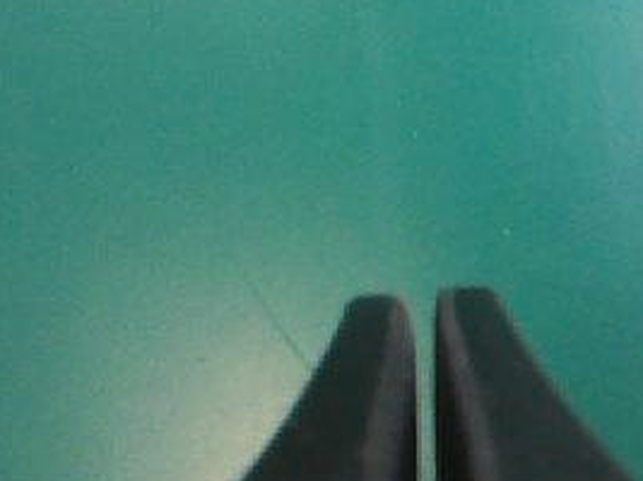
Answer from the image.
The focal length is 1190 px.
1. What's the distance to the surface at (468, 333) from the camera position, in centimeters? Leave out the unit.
10.8
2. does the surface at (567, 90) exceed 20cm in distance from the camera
yes
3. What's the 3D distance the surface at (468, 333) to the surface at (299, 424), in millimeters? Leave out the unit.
22
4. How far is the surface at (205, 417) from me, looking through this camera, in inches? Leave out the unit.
14.4
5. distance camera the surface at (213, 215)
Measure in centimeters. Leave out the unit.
36.7
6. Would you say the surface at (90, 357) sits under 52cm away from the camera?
yes
